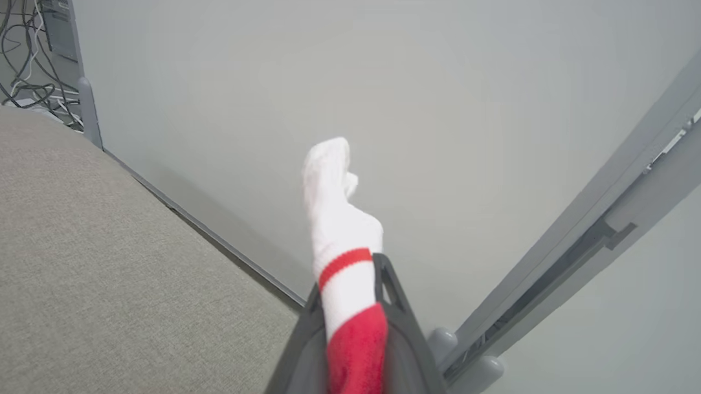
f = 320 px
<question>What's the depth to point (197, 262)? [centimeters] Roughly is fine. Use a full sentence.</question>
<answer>Measured from the camera, point (197, 262) is 29 centimeters away.</answer>
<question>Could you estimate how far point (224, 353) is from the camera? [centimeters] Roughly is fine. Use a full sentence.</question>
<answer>Along the camera's viewing axis, point (224, 353) is 22 centimeters out.</answer>
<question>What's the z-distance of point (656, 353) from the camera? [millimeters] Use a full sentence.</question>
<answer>Point (656, 353) is at a depth of 312 millimeters.</answer>
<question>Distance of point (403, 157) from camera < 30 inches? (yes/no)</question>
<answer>yes</answer>
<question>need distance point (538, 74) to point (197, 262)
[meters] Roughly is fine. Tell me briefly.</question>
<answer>Straight-line distance, point (538, 74) to point (197, 262): 0.37 meters.</answer>
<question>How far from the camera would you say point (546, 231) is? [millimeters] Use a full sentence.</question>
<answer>The z-distance from the camera to point (546, 231) is 346 millimeters.</answer>
